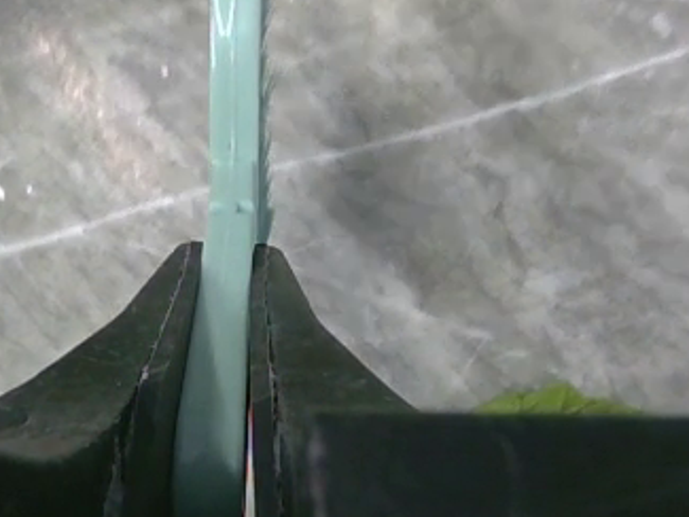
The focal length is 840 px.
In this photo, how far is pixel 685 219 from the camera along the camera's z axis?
0.324 meters

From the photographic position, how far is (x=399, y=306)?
1.112ft

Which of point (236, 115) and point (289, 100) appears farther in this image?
point (289, 100)

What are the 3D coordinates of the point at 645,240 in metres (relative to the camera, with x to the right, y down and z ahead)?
(0.112, -0.007, 0.327)

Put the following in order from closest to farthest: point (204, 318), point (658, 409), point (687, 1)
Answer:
1. point (204, 318)
2. point (687, 1)
3. point (658, 409)

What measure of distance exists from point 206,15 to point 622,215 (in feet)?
0.592

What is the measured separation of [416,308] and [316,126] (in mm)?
82

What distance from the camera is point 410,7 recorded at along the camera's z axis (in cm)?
32.4

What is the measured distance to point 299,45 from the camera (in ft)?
1.081

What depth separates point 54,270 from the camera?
0.352m

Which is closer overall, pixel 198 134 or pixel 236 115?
pixel 236 115

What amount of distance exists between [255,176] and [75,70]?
22.2 centimetres

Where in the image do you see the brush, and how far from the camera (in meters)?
[240,22], 0.154 meters

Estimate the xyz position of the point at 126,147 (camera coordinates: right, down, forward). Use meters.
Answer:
(-0.092, -0.046, 0.342)

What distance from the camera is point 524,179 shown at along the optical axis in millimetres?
328

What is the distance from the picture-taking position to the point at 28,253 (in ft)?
1.155

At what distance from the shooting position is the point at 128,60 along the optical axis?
0.337 meters

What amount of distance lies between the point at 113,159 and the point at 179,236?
4.3cm
